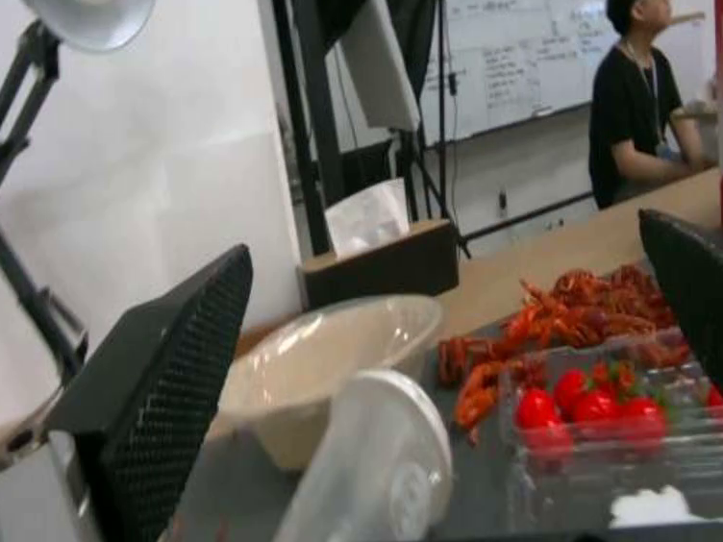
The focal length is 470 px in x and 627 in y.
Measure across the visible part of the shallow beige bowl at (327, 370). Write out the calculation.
Physical size ≈ 18.3 cm
Opposite edges: (252, 427), (424, 297)
Size in the image = √((424 − 252)² + (427 − 297)²) = 216 px
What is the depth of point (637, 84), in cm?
193.8
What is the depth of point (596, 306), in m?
0.454
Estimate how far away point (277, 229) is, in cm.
66.1
